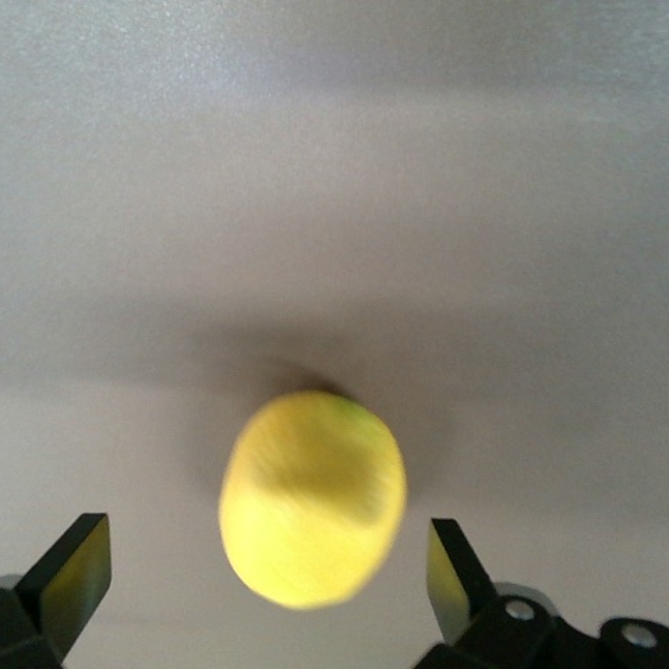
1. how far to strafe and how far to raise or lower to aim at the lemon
Right by 0.013 m and up by 0.017 m.
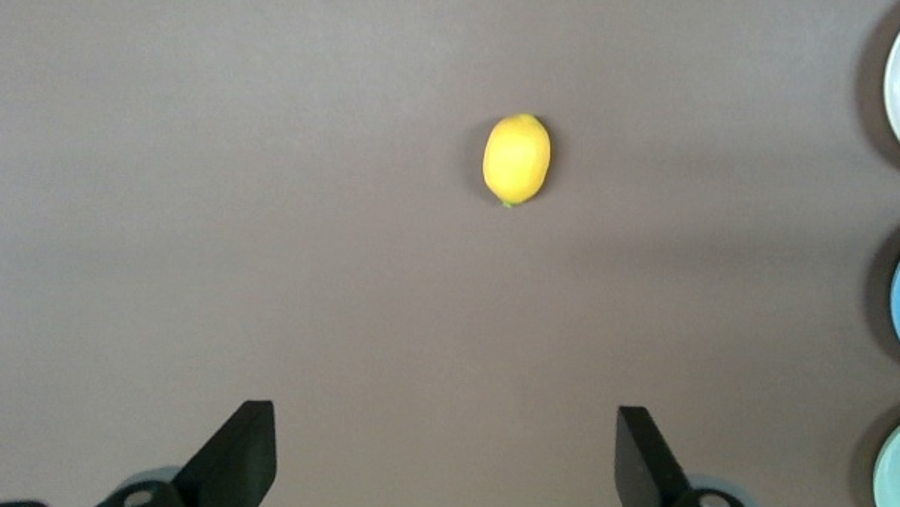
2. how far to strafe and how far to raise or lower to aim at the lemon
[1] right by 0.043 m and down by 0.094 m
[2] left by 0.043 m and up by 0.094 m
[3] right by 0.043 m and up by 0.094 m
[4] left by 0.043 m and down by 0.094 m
[3] right by 0.043 m and up by 0.094 m
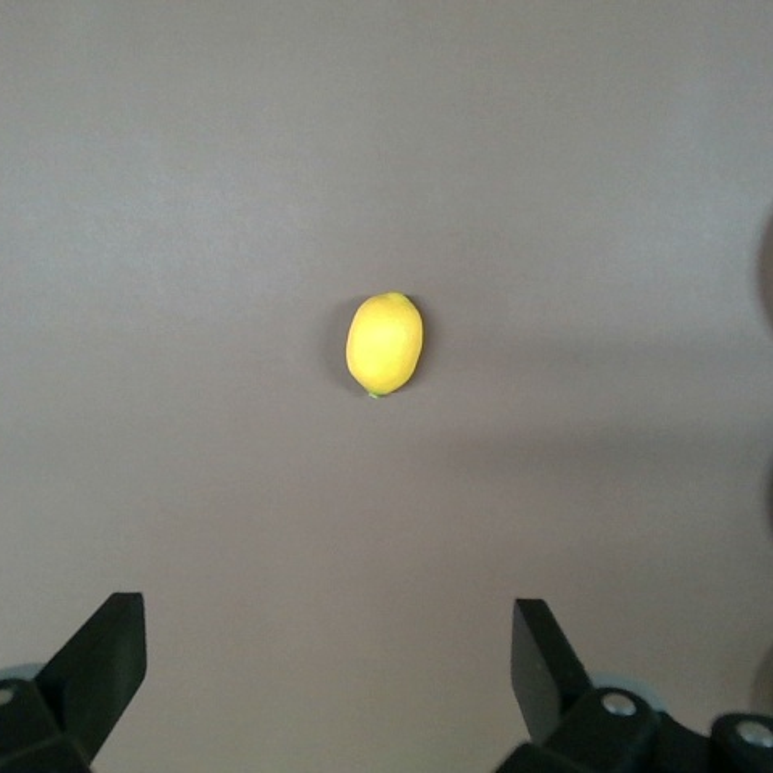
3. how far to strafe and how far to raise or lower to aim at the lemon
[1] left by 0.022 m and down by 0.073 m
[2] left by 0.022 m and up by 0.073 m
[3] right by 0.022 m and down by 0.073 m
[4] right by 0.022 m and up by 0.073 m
[4] right by 0.022 m and up by 0.073 m
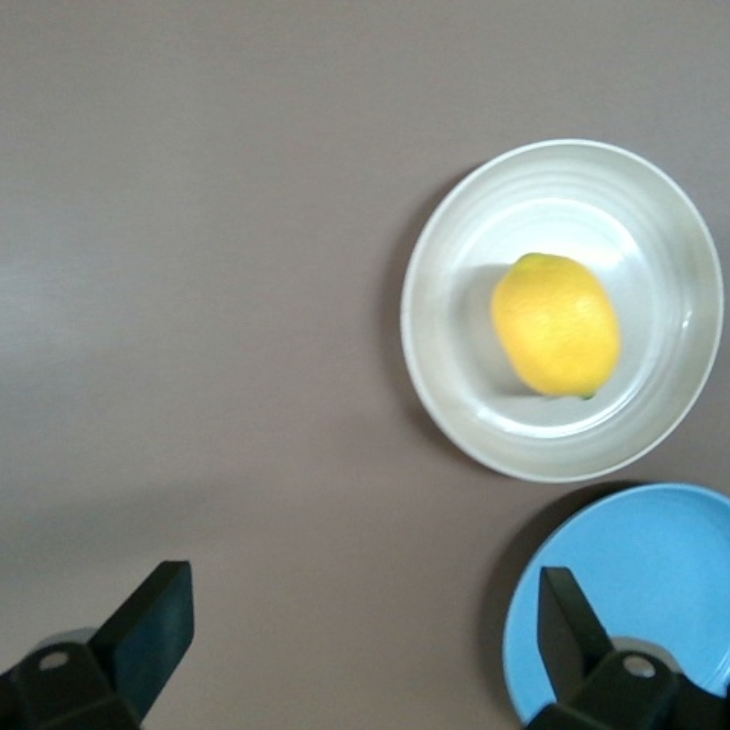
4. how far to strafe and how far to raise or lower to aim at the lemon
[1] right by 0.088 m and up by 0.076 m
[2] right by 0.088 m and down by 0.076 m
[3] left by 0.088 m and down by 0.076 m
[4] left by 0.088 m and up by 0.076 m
[1] right by 0.088 m and up by 0.076 m
